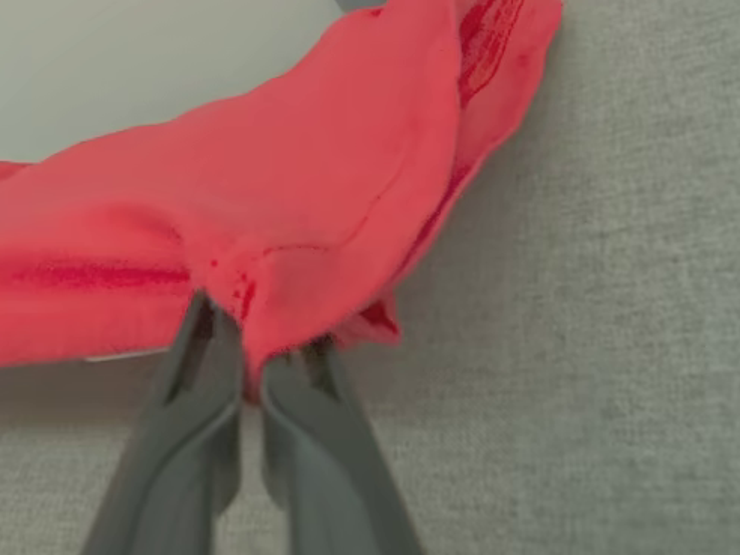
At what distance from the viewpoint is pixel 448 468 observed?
173 mm

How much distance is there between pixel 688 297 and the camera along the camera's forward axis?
0.173 metres

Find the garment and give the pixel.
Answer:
(45, 251)

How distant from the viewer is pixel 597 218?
19.4 cm

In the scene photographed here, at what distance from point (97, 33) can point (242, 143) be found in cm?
51.5

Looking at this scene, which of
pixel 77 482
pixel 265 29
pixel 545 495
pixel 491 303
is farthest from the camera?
pixel 265 29

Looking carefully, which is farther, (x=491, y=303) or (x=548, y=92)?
(x=548, y=92)

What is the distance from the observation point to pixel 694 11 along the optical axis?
22.1 cm

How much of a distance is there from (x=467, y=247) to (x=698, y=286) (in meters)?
0.054

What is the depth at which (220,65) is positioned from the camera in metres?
0.646

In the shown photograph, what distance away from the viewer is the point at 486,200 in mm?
211

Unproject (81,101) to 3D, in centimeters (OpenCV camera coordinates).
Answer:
(-28.4, -17.6, 69.9)

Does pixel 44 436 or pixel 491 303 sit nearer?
pixel 491 303

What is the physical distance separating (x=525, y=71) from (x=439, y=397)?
86mm

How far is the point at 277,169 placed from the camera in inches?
6.84

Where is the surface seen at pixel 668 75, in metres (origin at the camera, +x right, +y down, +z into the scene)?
(0.078, -0.054, 0.211)

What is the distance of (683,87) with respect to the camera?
0.206 metres

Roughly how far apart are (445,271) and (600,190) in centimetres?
4.2
